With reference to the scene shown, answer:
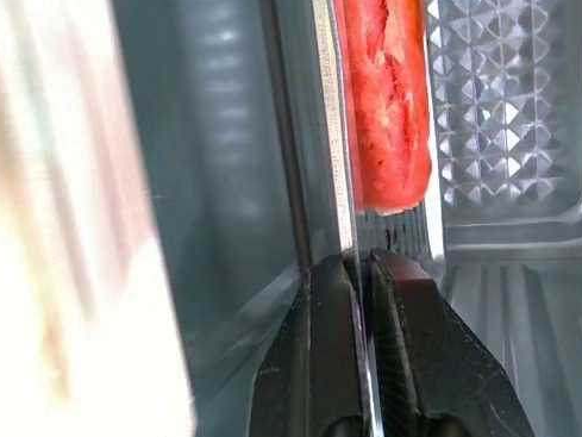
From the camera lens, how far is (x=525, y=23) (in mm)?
303

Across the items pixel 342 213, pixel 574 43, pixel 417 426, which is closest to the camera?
pixel 417 426

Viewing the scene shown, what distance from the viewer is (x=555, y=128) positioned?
31.5cm

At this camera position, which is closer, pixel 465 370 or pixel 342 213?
pixel 465 370

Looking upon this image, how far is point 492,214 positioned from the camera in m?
0.347

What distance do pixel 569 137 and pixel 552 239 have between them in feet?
0.231

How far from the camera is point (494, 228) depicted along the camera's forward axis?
0.350 m

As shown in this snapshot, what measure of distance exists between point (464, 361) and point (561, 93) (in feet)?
1.005

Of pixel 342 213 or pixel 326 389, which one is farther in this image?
pixel 342 213

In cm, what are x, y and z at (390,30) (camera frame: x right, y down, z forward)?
(2.1, -3.9, 9.7)

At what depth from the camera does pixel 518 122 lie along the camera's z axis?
322 millimetres

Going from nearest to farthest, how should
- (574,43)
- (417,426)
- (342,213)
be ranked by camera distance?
1. (417,426)
2. (342,213)
3. (574,43)

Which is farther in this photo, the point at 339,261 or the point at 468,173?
the point at 468,173

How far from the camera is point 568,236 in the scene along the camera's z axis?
0.311 meters

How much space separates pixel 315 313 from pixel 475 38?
30.6 centimetres

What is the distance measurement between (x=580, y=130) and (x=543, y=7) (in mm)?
84

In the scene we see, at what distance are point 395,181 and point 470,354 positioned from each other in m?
0.045

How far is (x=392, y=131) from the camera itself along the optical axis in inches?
3.91

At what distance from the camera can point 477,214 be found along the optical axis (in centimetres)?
35.0

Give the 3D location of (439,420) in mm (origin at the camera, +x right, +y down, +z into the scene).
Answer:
(19, 25, 58)

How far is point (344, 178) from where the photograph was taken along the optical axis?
9.2 cm

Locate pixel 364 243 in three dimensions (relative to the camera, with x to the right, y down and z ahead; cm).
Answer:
(1.5, 0.5, 9.7)

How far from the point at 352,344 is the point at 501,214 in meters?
0.315
